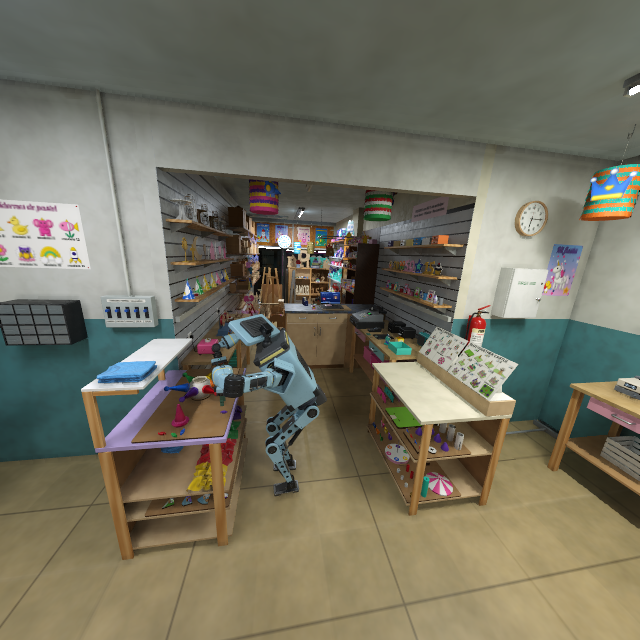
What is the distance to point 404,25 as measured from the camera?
1.033 metres

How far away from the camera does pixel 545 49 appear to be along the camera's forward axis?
1.119 meters

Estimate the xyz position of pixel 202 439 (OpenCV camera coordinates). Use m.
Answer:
(-0.644, 0.655, 1.348)

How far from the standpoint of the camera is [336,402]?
3126mm

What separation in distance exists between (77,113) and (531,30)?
98.72 inches

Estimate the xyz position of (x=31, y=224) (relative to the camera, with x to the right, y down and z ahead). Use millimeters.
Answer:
(-1982, -656, 1690)

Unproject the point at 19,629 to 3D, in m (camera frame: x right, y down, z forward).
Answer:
(-1.448, 1.492, 1.186)

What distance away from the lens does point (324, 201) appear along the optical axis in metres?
4.506

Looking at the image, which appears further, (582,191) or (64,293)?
(582,191)

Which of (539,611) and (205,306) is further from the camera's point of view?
(205,306)

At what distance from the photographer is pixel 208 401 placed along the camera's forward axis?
5.490 feet

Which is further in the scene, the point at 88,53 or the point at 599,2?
the point at 88,53

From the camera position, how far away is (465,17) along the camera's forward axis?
3.242ft

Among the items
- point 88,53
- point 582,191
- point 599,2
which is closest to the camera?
point 599,2

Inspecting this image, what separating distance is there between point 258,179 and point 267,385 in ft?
5.133

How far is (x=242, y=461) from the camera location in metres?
2.103

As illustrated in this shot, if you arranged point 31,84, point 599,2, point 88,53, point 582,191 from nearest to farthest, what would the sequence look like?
1. point 599,2
2. point 88,53
3. point 31,84
4. point 582,191

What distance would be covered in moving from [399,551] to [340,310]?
278.9cm

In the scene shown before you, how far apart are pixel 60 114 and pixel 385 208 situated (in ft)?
7.723

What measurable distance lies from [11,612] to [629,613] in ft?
10.605

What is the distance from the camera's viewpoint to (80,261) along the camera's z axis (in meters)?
1.792

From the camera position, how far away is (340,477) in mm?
2072

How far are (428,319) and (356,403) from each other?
1355 mm
